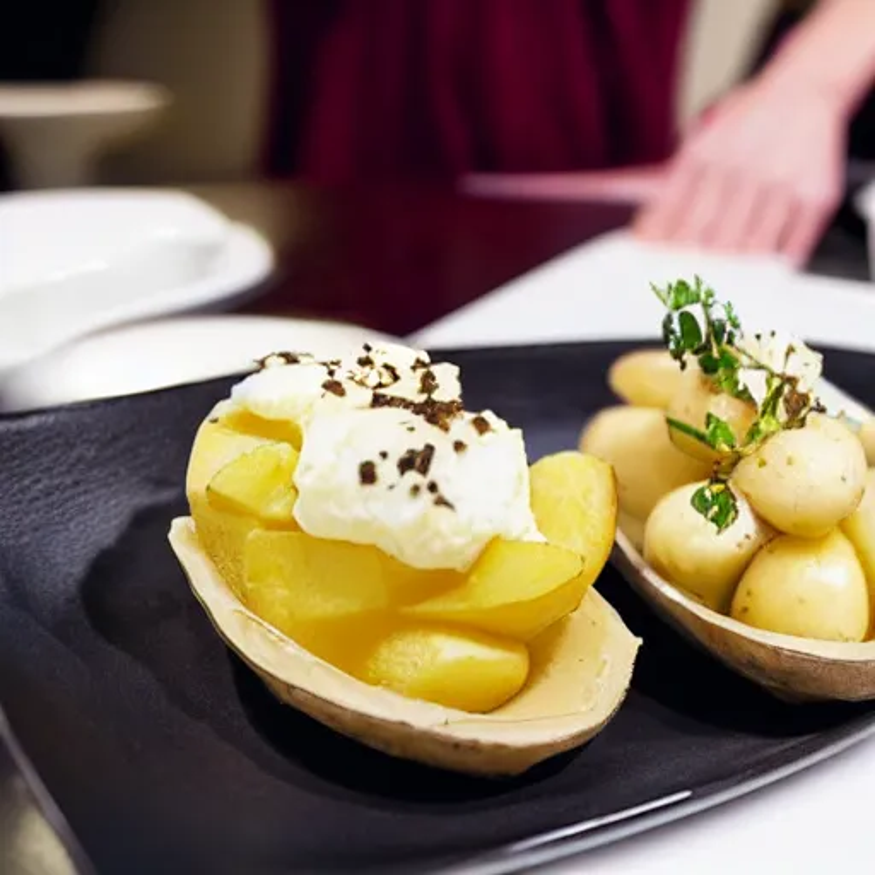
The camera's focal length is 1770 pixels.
From the camera, how far is the green herb sprig?
[a] 394 mm
[b] 658 mm
[a] 394 mm
the depth at the small whole potato at <805, 477>?
[a] 167 mm
[b] 365 mm
[c] 799 mm
[d] 1749 mm
[b] 365 mm
How far does the cream with truffle topping at <395, 457> lie from the point of view of this shot?
[a] 350 mm
[b] 110 mm
[c] 625 mm
[d] 196 mm
[a] 350 mm
